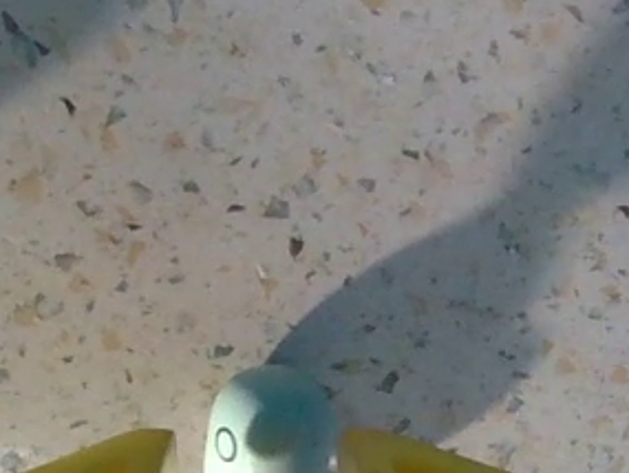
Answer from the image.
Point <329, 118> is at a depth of 10.8 centimeters.
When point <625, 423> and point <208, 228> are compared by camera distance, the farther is point <625, 423>.
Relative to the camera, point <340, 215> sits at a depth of 11.2 centimeters.
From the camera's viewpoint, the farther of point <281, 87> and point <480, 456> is point <480, 456>.
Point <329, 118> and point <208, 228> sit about 2.1 centimeters from each other.
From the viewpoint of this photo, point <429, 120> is 11.2 centimeters away.
